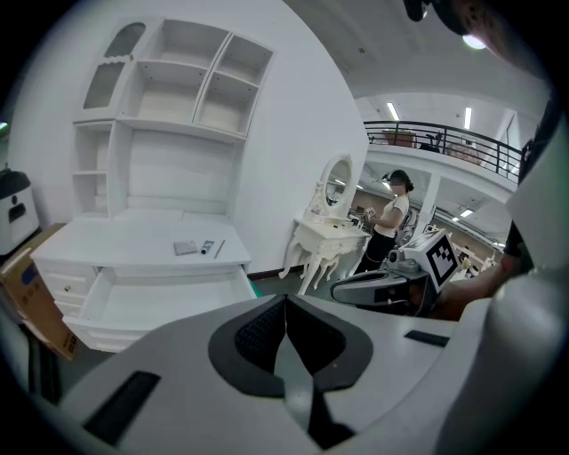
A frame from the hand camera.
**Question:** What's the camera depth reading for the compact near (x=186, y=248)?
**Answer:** 0.449 metres

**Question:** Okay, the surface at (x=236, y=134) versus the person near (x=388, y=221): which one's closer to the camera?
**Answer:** the surface at (x=236, y=134)

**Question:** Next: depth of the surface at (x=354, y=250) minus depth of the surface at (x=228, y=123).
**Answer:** 0.799 metres

